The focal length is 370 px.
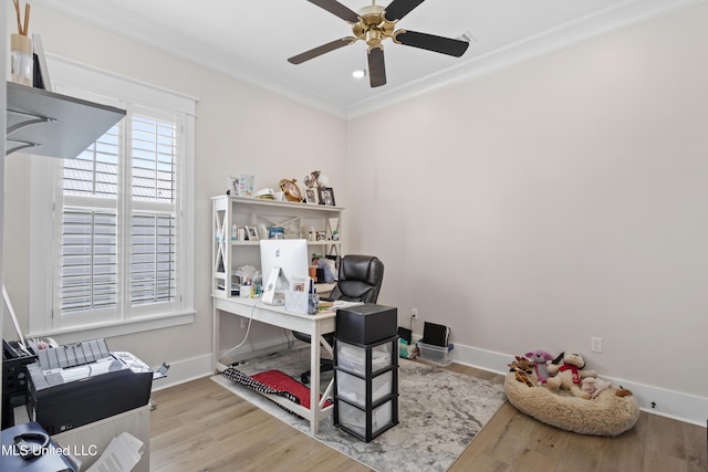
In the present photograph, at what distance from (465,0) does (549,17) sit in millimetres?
735

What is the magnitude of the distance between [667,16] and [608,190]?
4.09ft

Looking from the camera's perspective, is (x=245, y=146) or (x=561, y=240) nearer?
(x=561, y=240)

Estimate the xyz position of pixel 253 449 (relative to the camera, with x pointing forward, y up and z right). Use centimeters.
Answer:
(216, -126, -59)

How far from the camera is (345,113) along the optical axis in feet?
15.4

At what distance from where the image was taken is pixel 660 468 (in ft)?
6.49

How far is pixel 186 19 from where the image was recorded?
2.84 m

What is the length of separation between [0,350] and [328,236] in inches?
136

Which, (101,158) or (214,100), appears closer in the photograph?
(101,158)

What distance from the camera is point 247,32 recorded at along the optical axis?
3.02m

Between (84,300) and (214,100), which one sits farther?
(214,100)

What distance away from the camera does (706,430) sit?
2359 millimetres

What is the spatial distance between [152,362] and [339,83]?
321cm

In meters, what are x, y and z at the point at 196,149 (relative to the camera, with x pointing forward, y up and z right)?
(3.25, 0.76, -1.39)

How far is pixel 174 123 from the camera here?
3.10 meters

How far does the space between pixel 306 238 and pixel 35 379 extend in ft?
9.31

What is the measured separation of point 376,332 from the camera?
2.24 m

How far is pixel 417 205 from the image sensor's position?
3984mm

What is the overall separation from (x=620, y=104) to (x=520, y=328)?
1.94 metres

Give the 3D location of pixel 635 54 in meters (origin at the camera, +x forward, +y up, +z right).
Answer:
(2.69, 1.33, 2.07)

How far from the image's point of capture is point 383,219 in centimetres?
430
